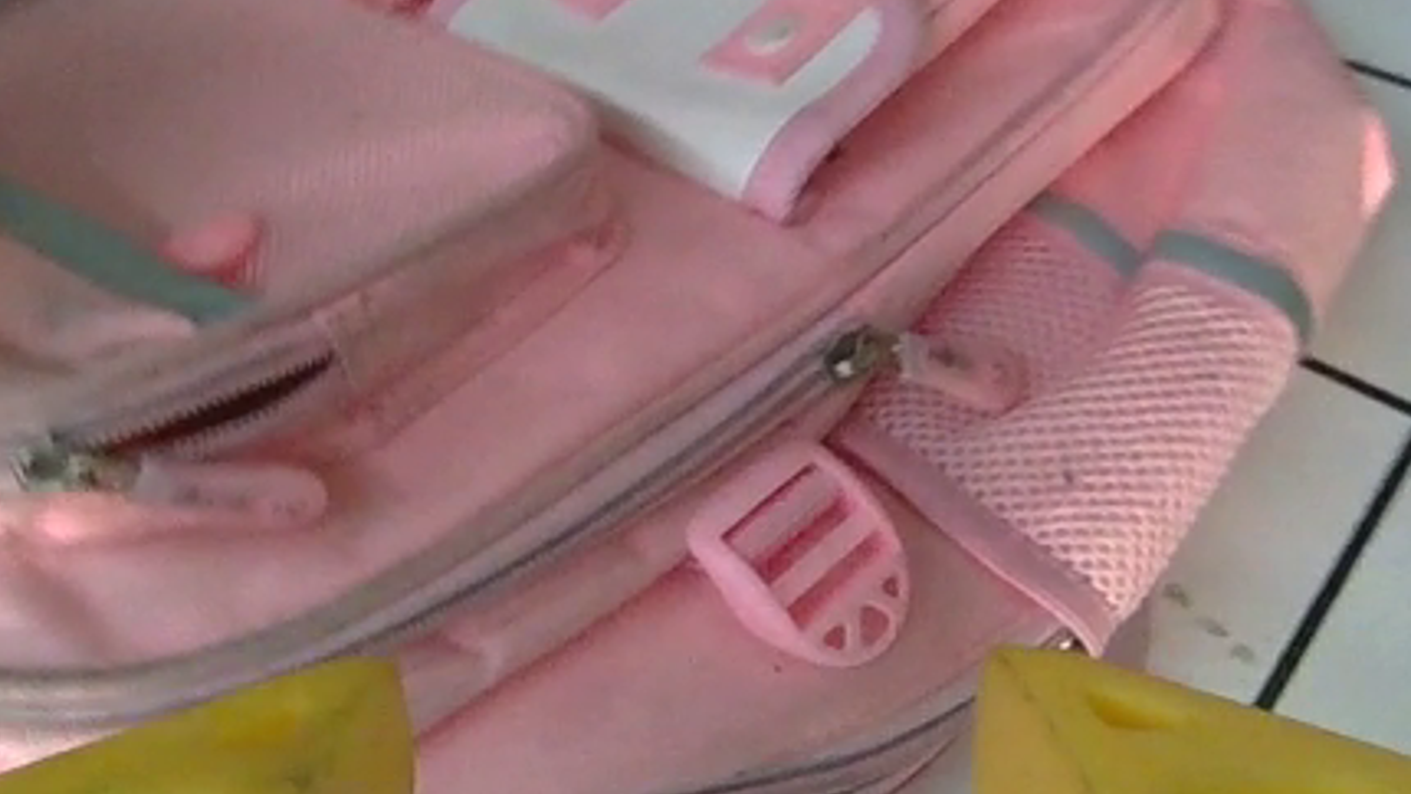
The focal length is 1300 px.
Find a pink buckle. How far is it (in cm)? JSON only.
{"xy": [799, 543], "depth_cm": 23.4}
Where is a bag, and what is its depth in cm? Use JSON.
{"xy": [667, 231], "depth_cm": 26.4}
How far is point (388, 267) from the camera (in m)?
0.22
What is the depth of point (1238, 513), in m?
0.29
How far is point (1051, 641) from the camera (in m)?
0.24
